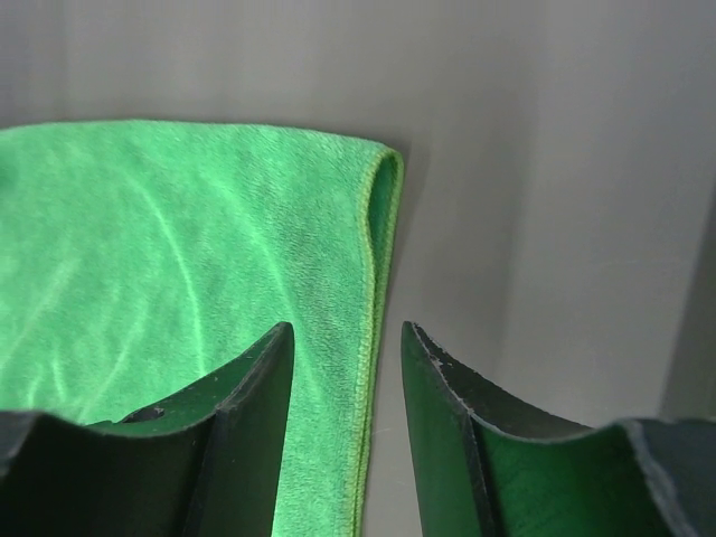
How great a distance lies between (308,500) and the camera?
209 millimetres

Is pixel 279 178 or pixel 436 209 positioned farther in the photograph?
pixel 279 178

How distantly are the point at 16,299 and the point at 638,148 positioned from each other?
355mm

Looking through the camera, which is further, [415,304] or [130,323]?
[130,323]

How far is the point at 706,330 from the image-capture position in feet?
0.482

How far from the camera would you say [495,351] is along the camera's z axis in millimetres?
173

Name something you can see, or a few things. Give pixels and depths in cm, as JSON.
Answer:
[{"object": "green towel", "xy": [168, 246], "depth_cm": 23.0}]

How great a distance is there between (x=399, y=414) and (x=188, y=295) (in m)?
0.123

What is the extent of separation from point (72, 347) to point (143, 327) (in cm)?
6.4

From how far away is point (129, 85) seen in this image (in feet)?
0.772

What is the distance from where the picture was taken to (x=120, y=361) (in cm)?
25.0

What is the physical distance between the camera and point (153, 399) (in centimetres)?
24.2

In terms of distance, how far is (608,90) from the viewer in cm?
15.2

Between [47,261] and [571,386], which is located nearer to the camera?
[571,386]

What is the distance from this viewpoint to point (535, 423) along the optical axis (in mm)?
68

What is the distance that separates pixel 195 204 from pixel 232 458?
174 millimetres

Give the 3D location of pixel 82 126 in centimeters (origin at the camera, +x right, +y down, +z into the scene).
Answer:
(-15.8, -8.3, 24.9)

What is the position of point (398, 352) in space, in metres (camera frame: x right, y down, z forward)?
(0.018, 0.035, 0.189)
